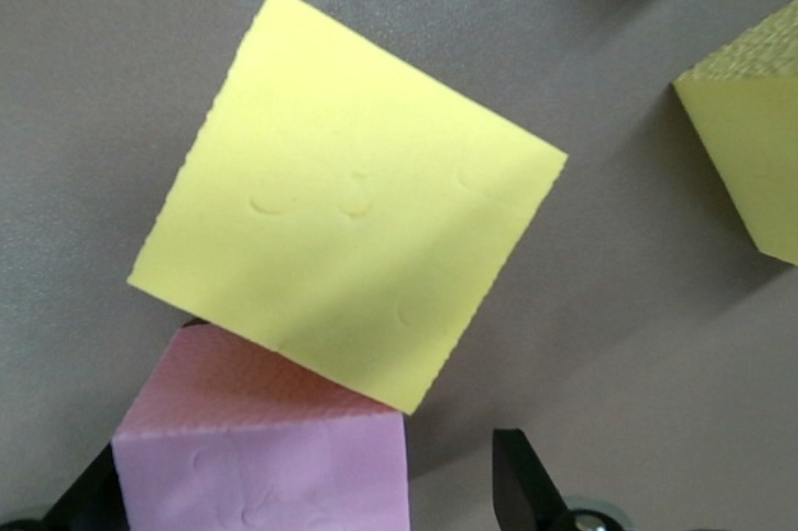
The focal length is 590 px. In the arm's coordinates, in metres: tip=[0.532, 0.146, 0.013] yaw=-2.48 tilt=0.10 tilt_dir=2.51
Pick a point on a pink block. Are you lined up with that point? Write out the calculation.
Pink block: pixel (269, 505)
Spot straight below the gripper: (320, 442)
Gap right in the picture: about -0.009 m
Gap up in the picture: about 0.013 m (measured parallel to the ground, though from here the point appears below the landing spot)
Picture right, in the arm's axes = (cos(yaw), sin(yaw)) = (cos(-2.48), sin(-2.48)) = (-0.789, -0.614)
Picture up, in the arm's axes = (-sin(yaw), cos(yaw)) = (0.614, -0.789)
Move = gap right * picture right + gap up * picture up = -0.009 * (-0.789, -0.614) + 0.013 * (0.614, -0.789) = (0.015, -0.005) m
Goal = tip + move = (0.532, 0.146) + (0.015, -0.005) = (0.547, 0.141) m
Length of the move = sqrt(0.015^2 + (-0.005)^2) = 0.016 m
Lined up (within 0.02 m)? 0.016 < 0.02, so yes
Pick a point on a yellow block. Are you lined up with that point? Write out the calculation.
Yellow block: pixel (348, 258)
Spot straight below the gripper: (320, 442)
Gap right in the picture: about 0.008 m
Gap up in the picture: about 0.064 m
Picture right, in the arm's axes = (cos(yaw), sin(yaw)) = (cos(-2.48), sin(-2.48)) = (-0.789, -0.614)
Picture up, in the arm's axes = (-sin(yaw), cos(yaw)) = (0.614, -0.789)
Move = gap right * picture right + gap up * picture up = 0.008 * (-0.789, -0.614) + 0.064 * (0.614, -0.789) = (0.033, -0.055) m
Goal = tip + move = (0.532, 0.146) + (0.033, -0.055) = (0.565, 0.091) m
Length of the move = sqrt(0.033^2 + (-0.055)^2) = 0.064 m
Lined up (within 0.02 m)? 0.064 >= 0.02, so no
